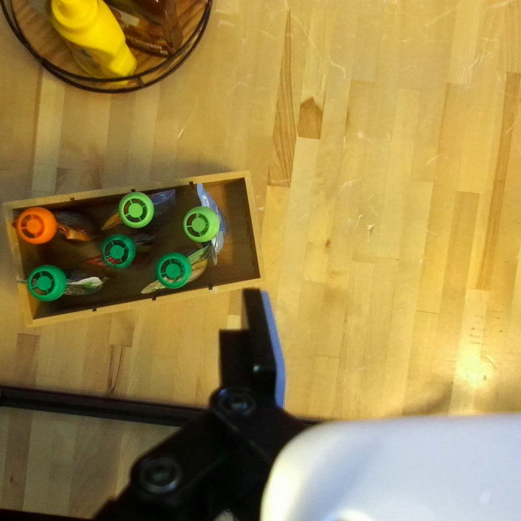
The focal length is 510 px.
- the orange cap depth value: 44.6 centimetres
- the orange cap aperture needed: 3.5 centimetres
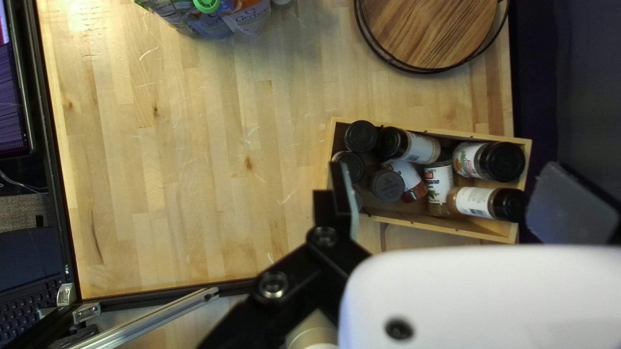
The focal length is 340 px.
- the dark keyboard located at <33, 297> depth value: 75.4 centimetres
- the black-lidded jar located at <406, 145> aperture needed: 4.1 centimetres
